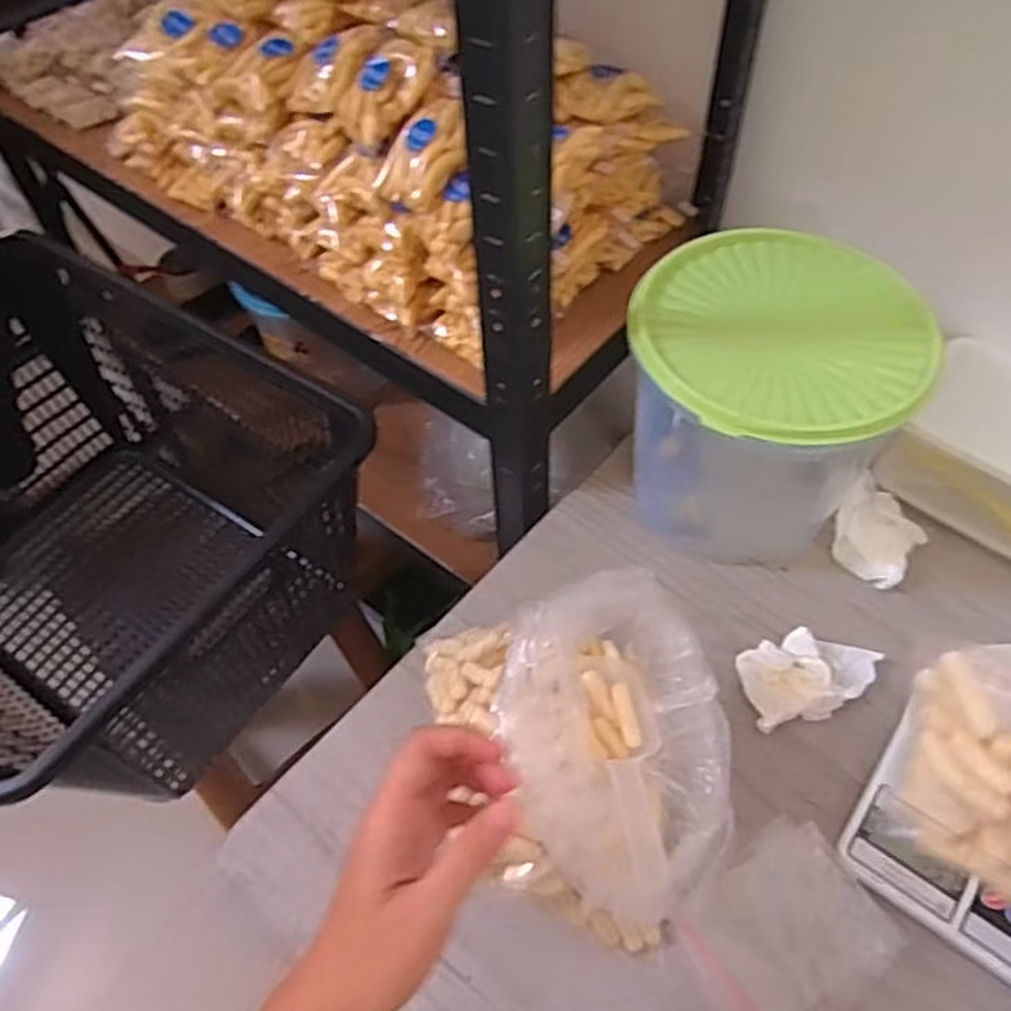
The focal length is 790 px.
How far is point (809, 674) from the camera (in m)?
0.57
